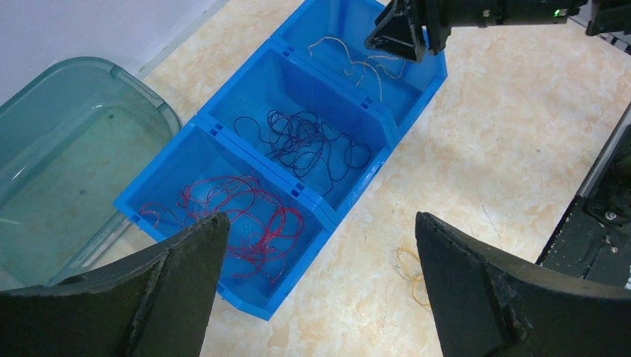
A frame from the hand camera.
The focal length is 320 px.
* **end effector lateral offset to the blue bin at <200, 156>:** 17.8 centimetres left
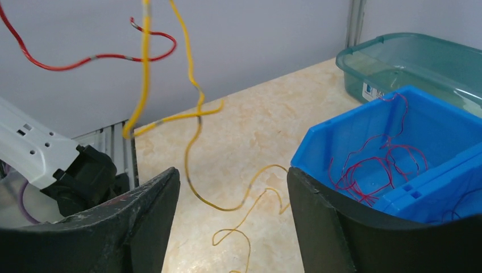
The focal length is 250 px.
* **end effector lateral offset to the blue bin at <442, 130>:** 31.7 centimetres right
